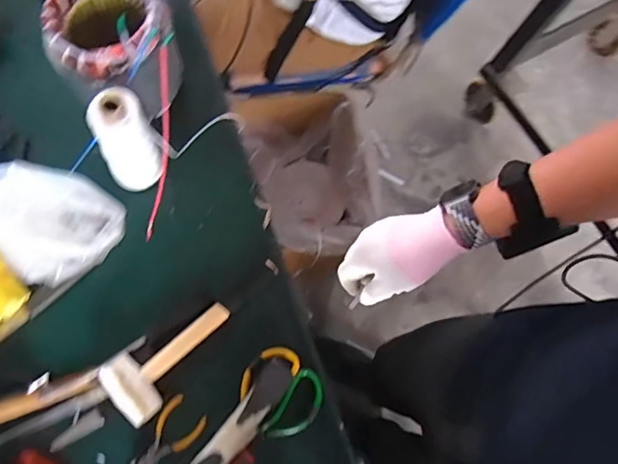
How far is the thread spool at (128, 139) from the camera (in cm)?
60.9
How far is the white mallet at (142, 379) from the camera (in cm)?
60.7
